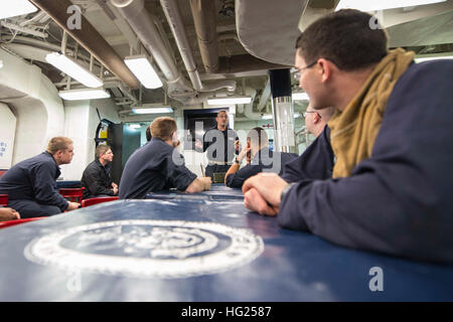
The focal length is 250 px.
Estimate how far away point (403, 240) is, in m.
0.633
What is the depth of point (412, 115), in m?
0.663
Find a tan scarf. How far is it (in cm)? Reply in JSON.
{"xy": [365, 114], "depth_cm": 82.0}
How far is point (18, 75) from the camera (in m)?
4.251
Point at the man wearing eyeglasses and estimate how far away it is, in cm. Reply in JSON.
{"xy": [99, 175], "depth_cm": 344.0}
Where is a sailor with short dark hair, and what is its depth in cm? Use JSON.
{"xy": [159, 165], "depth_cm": 181.9}
